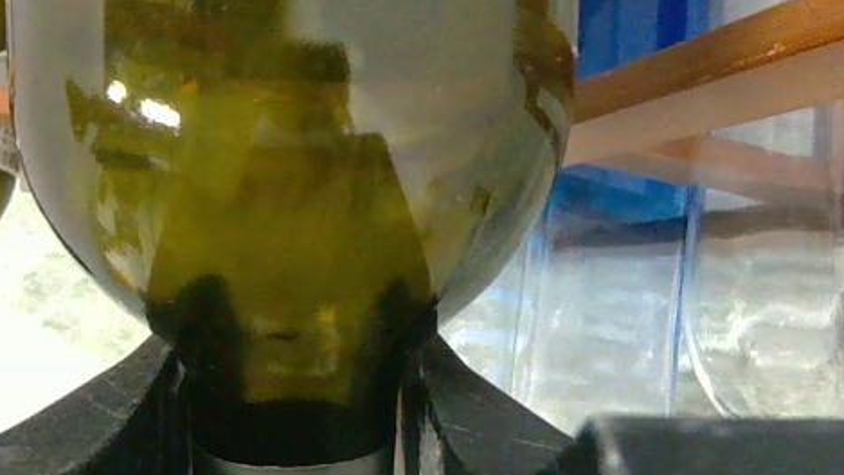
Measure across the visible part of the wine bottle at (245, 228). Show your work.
True size ≈ 6.8 cm
Endpoints: (56, 228), (526, 228)
Size in the image = 526 - 56 = 470 px
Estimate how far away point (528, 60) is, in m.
0.103
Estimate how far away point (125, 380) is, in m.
0.102
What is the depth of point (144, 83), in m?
0.094
